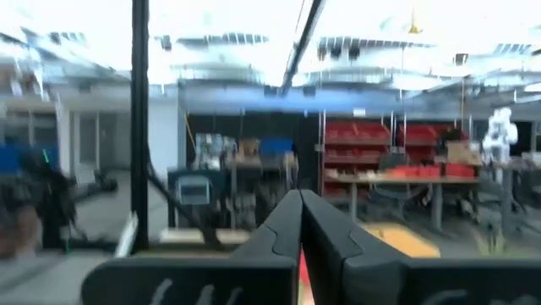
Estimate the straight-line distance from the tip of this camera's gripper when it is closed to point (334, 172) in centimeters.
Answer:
381.6

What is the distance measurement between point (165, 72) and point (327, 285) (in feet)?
15.077

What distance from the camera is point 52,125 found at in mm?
4180

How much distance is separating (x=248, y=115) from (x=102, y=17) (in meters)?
2.271

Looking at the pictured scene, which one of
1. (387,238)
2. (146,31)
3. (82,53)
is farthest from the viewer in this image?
(82,53)

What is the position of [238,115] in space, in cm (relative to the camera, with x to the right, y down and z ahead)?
(-51.6, -61.4, 431.1)

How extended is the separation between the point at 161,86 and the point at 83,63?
131.0cm

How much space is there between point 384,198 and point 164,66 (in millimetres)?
3812

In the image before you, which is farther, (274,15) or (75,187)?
(274,15)

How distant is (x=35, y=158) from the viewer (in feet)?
2.428

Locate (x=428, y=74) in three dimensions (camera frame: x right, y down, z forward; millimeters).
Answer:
(2531, -1301, 4391)

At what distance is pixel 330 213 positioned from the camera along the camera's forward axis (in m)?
0.082

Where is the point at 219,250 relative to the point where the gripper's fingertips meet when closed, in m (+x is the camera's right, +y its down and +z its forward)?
(-0.154, 0.243, 0.640)

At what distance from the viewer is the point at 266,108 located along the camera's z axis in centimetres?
442.9

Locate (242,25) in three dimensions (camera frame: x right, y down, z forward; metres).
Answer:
(-0.372, -1.629, 3.451)

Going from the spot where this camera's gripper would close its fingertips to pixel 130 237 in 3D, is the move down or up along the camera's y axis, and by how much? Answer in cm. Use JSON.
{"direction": "down", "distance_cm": 19.4}

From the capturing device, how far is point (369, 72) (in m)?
4.319

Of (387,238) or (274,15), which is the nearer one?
(387,238)

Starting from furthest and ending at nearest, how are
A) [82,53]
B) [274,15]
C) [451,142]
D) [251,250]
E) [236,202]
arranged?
[82,53] → [451,142] → [274,15] → [236,202] → [251,250]

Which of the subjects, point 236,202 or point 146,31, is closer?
point 146,31

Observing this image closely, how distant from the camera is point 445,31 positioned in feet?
11.775

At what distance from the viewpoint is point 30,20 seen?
3.441m

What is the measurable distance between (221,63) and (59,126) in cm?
272.8

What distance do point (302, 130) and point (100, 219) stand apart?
119.64 inches

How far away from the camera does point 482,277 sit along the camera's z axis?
3.5 centimetres

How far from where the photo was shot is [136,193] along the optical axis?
0.730m

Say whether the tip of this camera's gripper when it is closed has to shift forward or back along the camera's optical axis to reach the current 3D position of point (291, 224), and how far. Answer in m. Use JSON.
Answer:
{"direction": "back", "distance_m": 0.034}
